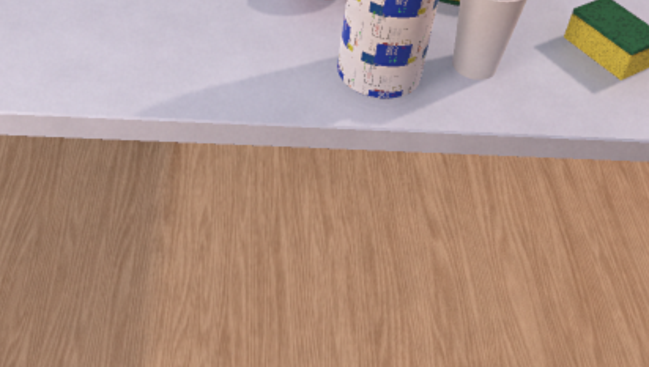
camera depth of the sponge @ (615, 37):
0.91 m.
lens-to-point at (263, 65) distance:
0.88 m.
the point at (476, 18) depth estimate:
0.84 m.
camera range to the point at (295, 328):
1.70 m.
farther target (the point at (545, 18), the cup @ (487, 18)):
The point at (545, 18).
